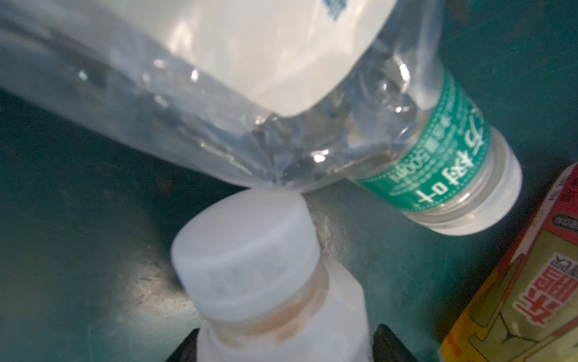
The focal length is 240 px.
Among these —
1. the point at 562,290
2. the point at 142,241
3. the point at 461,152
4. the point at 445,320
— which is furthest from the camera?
the point at 445,320

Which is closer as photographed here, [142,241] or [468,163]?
[468,163]

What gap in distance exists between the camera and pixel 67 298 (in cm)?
9.1

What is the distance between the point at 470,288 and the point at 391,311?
6.2cm

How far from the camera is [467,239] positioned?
143 millimetres

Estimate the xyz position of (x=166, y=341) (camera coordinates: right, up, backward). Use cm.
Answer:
(-5.3, -6.4, -10.1)

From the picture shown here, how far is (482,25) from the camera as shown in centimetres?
10.3

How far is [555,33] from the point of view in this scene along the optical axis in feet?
0.375

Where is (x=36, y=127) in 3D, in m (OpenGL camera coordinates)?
(-0.077, 0.015, -0.075)

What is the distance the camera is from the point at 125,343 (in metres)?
0.099

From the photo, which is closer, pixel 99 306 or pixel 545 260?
pixel 99 306

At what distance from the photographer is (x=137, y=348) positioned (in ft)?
0.326

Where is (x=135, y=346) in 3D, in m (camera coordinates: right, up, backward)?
(-0.065, -0.065, -0.099)

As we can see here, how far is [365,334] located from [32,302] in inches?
4.74

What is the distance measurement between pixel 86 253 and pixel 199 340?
0.173 ft

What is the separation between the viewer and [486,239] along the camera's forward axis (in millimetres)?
147

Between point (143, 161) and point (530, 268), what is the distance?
0.203m

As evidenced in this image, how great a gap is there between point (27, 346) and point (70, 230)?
0.167ft

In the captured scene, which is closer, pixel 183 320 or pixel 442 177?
pixel 442 177

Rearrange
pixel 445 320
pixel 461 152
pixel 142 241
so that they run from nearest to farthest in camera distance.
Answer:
pixel 461 152 < pixel 142 241 < pixel 445 320

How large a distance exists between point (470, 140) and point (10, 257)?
0.502 ft

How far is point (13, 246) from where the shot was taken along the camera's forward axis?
8.1 centimetres

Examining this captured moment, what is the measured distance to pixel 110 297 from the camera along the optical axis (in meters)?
0.095
